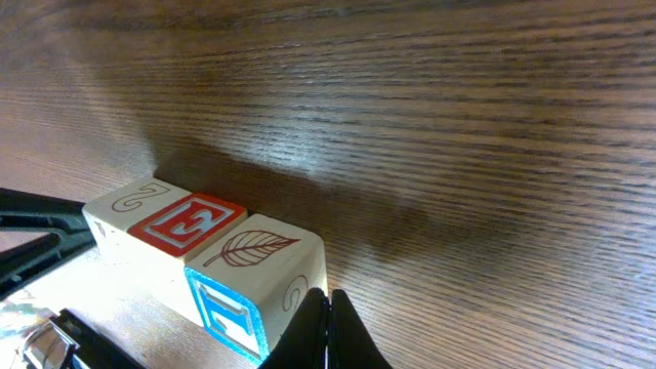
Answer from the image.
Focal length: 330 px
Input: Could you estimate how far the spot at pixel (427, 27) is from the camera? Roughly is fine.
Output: Roughly 6 cm
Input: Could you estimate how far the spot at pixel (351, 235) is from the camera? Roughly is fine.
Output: Roughly 10 cm
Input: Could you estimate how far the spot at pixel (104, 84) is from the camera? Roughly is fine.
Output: Roughly 14 cm
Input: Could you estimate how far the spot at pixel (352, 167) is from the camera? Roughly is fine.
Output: Roughly 9 cm
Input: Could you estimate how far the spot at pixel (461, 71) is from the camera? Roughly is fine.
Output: Roughly 6 cm
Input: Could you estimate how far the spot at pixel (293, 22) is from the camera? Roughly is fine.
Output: Roughly 8 cm
